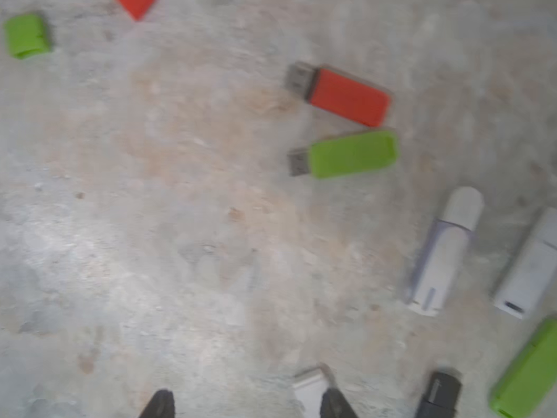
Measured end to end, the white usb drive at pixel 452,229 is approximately 7 cm.
